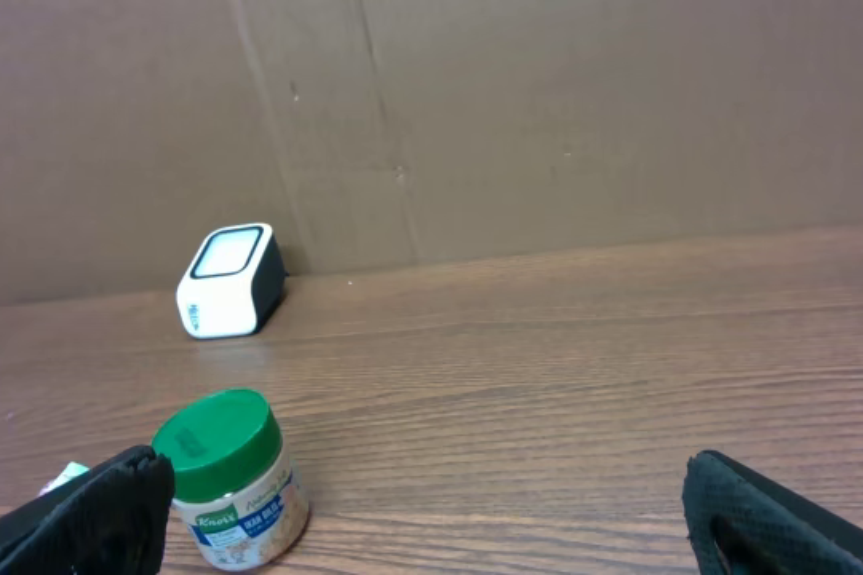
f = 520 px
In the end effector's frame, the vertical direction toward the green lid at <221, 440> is down.
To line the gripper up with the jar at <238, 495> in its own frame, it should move 4.2 in left and 5.6 in down.
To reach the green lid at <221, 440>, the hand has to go left.
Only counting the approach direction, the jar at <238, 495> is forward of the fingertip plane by 5.1 in.
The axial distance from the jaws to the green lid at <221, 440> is 5.7 in.
